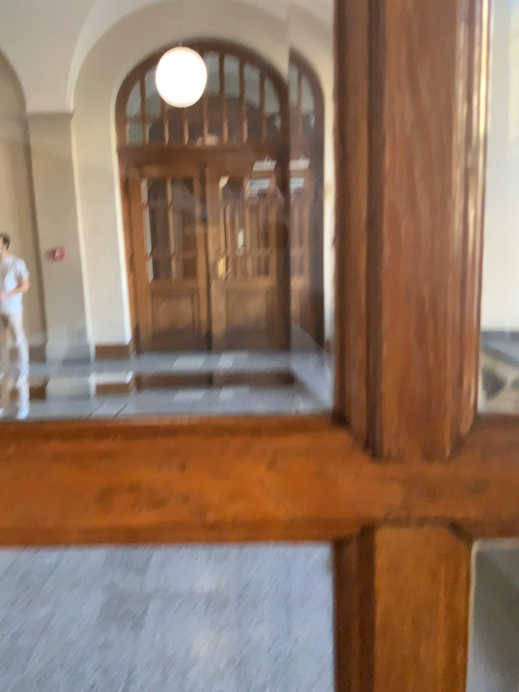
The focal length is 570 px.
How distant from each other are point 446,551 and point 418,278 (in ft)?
0.42

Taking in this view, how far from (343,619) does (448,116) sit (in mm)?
242

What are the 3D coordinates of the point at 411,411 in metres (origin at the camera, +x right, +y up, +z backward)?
(0.07, -0.03, -0.26)

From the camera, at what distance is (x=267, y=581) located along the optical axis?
2.43m

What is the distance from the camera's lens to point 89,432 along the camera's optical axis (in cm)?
28

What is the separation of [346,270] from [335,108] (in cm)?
7

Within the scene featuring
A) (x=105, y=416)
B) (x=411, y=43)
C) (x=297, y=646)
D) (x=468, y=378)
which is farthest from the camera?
(x=297, y=646)

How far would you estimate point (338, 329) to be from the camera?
265 mm

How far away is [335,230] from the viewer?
0.84ft

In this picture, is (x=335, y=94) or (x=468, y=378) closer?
(x=335, y=94)

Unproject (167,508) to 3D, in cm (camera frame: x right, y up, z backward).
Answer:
(-4, -8, -27)

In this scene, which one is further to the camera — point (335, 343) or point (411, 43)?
point (335, 343)

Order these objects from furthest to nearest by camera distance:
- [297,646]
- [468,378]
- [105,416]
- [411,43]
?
[297,646] > [105,416] > [468,378] > [411,43]

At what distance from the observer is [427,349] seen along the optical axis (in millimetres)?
253

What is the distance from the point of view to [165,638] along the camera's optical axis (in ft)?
7.38

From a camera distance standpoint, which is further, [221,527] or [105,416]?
[105,416]

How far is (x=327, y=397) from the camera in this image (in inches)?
12.4

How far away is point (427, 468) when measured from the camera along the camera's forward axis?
0.27m

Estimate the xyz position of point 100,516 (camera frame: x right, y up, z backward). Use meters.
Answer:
(-0.07, -0.08, -0.27)

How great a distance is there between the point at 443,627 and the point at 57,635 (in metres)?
2.50

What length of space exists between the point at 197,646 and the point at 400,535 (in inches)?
88.5

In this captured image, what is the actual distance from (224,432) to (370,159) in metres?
0.14

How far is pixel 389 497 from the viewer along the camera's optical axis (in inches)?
10.4
